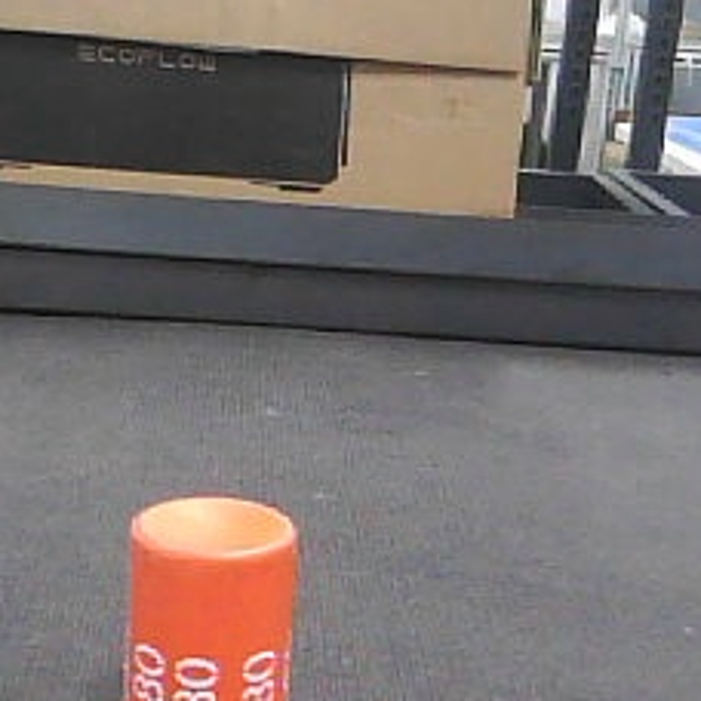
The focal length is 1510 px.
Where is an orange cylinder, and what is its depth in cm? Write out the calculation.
Position in the image: (213, 558)
Edges: (131, 631), (291, 639)
Size in pixels = sqrt((291 - 131)**2 + (639 - 631)**2) = 160 px
Physical size ~ 4.3 cm
Distance from the camera = focal length * physical size / size in pixels = 1510 * 4.3 / 160 = 40.6 cm
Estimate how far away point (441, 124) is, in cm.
90.1
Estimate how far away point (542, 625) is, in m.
0.55
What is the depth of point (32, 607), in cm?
53.2
